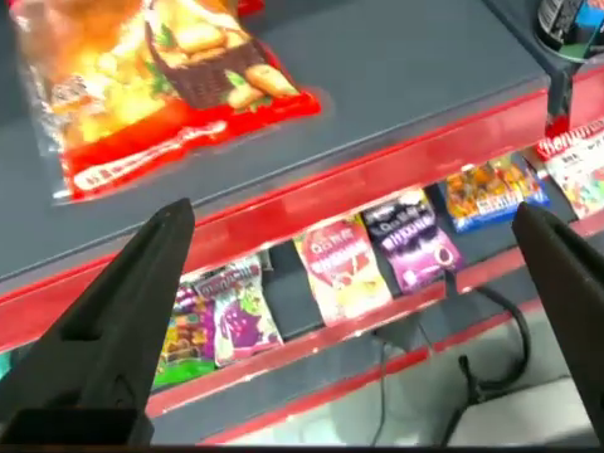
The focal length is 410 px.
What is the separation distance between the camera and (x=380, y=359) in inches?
38.62

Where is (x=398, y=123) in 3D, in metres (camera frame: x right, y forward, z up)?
(0.065, 0.275, 0.068)

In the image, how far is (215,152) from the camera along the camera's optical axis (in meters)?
0.29

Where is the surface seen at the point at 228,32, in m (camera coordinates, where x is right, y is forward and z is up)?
(-0.044, 0.253, 0.117)

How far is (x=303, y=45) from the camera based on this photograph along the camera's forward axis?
32.3 cm

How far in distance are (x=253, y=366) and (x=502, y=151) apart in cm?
50.1

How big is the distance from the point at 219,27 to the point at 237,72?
0.03 meters

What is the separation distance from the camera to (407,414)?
1.01m

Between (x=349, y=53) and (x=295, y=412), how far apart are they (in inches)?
35.30

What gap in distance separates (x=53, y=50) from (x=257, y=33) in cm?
14.5

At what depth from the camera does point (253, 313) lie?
640 mm

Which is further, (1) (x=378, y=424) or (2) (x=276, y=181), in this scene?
(1) (x=378, y=424)

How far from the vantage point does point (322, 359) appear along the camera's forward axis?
3.259ft

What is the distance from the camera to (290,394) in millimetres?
975

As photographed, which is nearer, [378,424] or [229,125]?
[229,125]

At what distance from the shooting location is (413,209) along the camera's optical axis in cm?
68.4

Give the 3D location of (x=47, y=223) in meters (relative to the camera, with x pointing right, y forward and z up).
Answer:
(-0.169, 0.284, 0.002)

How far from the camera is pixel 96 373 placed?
2.93 inches

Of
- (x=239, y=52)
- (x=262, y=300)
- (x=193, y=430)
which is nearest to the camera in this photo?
(x=239, y=52)

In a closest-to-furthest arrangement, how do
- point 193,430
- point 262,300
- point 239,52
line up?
point 239,52 < point 262,300 < point 193,430

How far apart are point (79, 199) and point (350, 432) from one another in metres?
0.94

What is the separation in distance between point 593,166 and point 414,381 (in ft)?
2.15

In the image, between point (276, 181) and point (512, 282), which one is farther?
point (512, 282)
